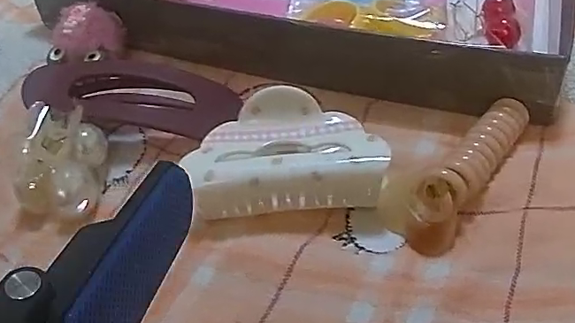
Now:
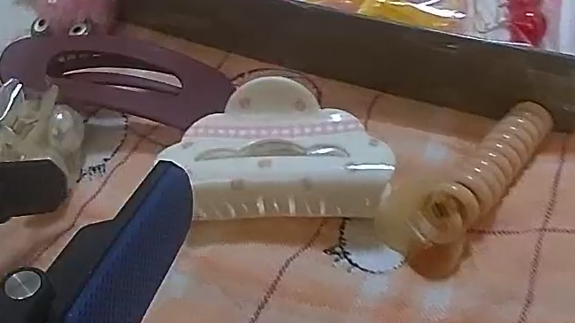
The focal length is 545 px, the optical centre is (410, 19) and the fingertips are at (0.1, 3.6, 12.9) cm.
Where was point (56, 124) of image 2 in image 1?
[81, 140]
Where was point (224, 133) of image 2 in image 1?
[238, 138]
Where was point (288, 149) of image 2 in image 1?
[296, 149]
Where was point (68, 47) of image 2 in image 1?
[86, 72]
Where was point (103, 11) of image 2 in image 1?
[115, 39]
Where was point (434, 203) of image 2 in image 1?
[427, 186]
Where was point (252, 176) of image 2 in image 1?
[267, 174]
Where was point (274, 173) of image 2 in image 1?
[286, 170]
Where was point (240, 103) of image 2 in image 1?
[251, 111]
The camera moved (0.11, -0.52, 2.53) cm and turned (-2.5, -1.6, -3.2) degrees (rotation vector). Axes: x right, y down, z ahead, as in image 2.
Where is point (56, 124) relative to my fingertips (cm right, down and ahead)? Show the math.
Same point in image 1: (81, 140)
Lens distortion: too large to triangulate
Depth ≈ 16.0 cm
Right of the camera ≈ -12.5 cm
Down from the camera ≈ 3.7 cm
From the fingertips = (right, down, depth) - fingertips = (-12.5, 3.7, 16.0) - (0.1, 3.6, 12.9) = (-12.6, 0.1, 3.1) cm
Is that point where the fingertips would close? no
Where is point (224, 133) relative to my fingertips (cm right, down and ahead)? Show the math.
Same point in image 1: (238, 138)
Lens distortion: noticeable, but triangulation still works here
Corrected for the turn = (238, 138) rotated by (2.5, 1.6, 3.2) degrees = (250, 103)
Disparity in y = 103 - 133 = -30 px
Pixels from centre = 103 - 19 = 84 px
Depth = (focal length · move down - pixels from centre · move ahead) / disparity = (545 · (-0.52) - 84 · 2.53) / (-30) = (-283.4 - 212.52) / (-30) = -495.92 / (-30) = 16.5 cm
Right of the camera ≈ -6.0 cm
Down from the camera ≈ 3.6 cm
From the fingertips = (right, down, depth) - fingertips = (-6.0, 3.6, 16.5) - (0.1, 3.6, 12.9) = (-6.1, 0.0, 3.6) cm
Is that point where the fingertips would close? no
